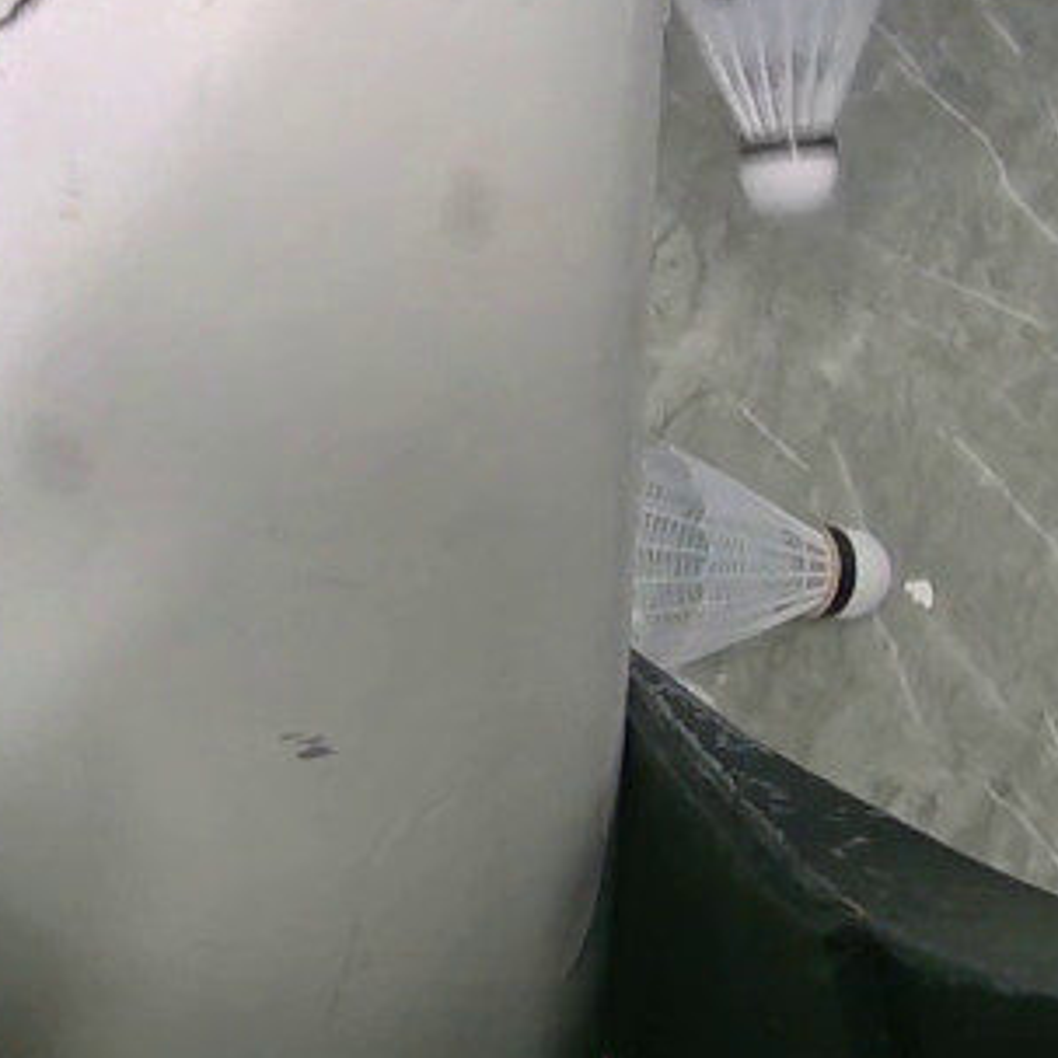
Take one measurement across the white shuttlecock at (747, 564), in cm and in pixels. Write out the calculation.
True size: about 4.7 cm
Edges: (709, 653), (774, 506)
Size in the image = sqrt((774 - 709)^2 + (653 - 506)^2) = 161 px
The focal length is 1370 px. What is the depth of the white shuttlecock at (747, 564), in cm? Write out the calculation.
Depth = focal length * true size / size in the image = 1370 * 4.7 / 161 = 40.0 cm
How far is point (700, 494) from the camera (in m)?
0.40
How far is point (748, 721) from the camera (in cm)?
38.4
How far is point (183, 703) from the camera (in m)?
0.09
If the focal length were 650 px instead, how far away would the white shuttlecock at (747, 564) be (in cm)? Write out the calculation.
Depth = focal length * true size / size in the image = 650 * 4.7 / 161 = 19.0 cm
